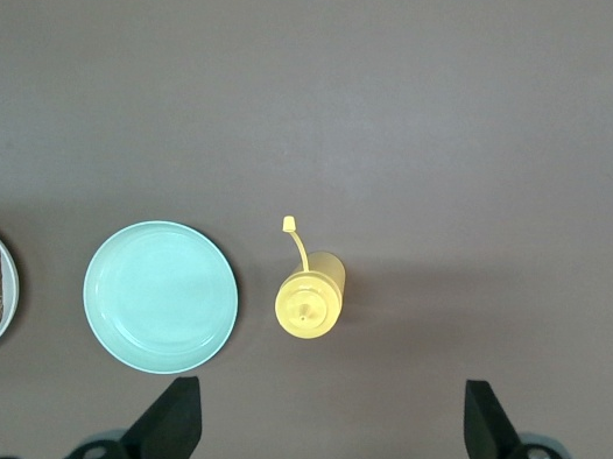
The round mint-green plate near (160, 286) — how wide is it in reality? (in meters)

Approx. 0.197 meters.

